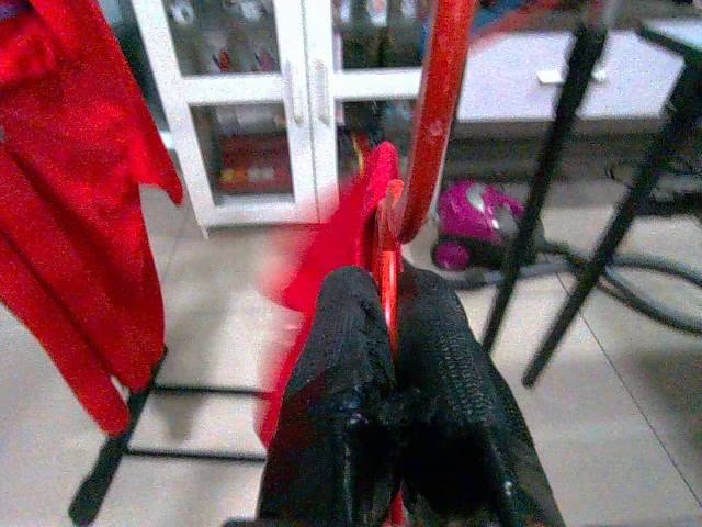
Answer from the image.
1. Depth reading at the point at <105, 272>?
Approximately 58.4 cm.
2. Depth reading at the point at <666, 473>?
Approximately 78.7 cm.
3. Depth reading at the point at <543, 177>?
Approximately 49.0 cm.
4. Depth reading at the point at <265, 20>?
Approximately 95.6 cm.
5. Depth reading at the point at <123, 245>?
Approximately 58.7 cm.
6. Depth reading at the point at <310, 53>?
Approximately 94.2 cm.
